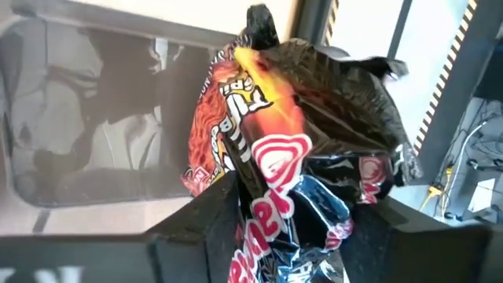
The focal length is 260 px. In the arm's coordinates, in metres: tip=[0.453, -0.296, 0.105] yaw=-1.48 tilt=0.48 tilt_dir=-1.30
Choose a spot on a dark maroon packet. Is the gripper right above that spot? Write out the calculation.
Dark maroon packet: at (299, 149)
Where the gripper would land: (201, 130)
Offset right in the image ~ -0.008 m (measured in the arm's xy plane; from this camera angle, the point appears right of the landing spot)
Offset up in the image ~ 0.024 m (measured in the arm's xy plane; from this camera angle, the point appears below the landing spot)
Image right, in the arm's axes = (cos(yaw), sin(yaw)) = (cos(-1.48), sin(-1.48)) = (0.091, -0.996)
Image up, in the arm's axes = (-sin(yaw), cos(yaw)) = (0.996, 0.091)
Move = offset right * image right + offset up * image up = -0.008 * (0.091, -0.996) + 0.024 * (0.996, 0.091) = (0.023, 0.010) m
Goal = tip + move = (0.453, -0.296) + (0.023, 0.010) = (0.476, -0.286) m
Length of the move = sqrt(0.023**2 + 0.010**2) = 0.025 m
Lined up (within 0.02 m)? 0.025 >= 0.02, so no
